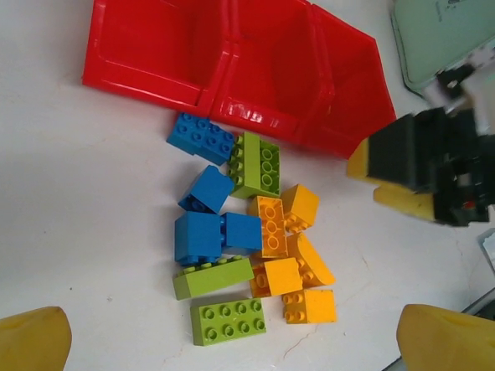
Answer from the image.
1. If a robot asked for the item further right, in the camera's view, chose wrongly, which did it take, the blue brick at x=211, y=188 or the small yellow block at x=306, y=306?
the blue brick
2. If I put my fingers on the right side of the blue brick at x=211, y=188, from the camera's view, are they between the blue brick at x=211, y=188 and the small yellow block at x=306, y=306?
yes
